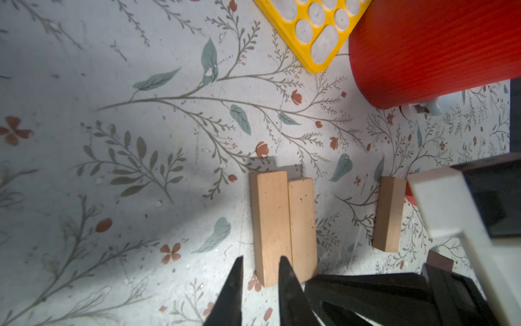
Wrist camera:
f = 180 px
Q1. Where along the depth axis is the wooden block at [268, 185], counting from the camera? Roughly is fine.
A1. 128 mm.

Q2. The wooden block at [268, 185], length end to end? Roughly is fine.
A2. 74 mm.

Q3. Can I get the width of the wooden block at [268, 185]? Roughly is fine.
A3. 27 mm.

